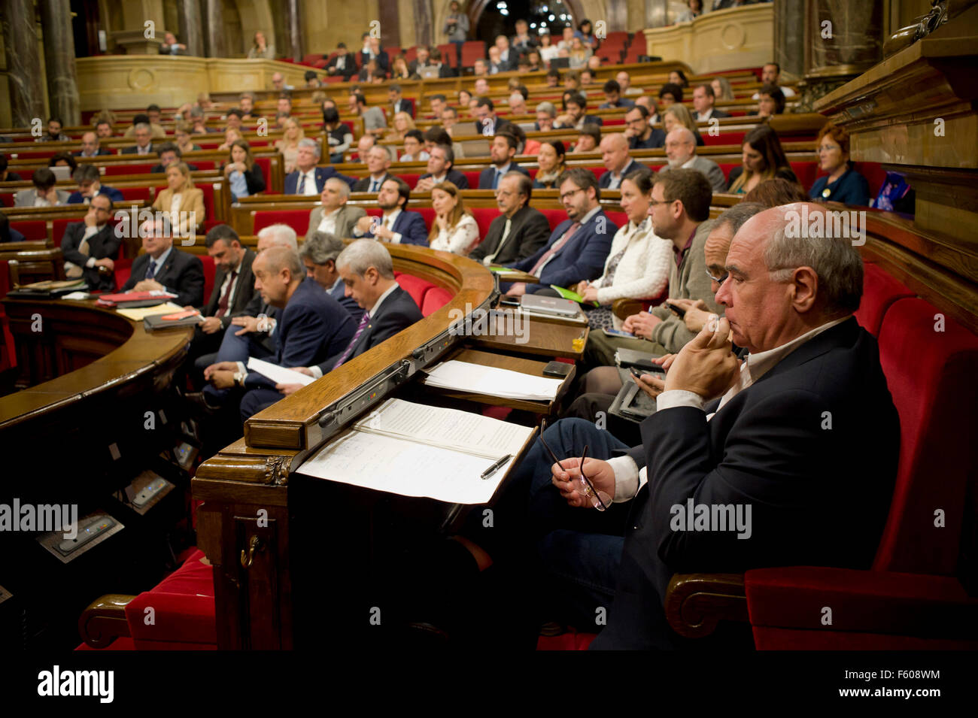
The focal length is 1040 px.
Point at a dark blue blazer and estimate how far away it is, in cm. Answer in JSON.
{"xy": [762, 479], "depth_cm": 217.4}
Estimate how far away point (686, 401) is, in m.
2.475
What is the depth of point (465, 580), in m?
2.759
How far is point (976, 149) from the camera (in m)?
2.244
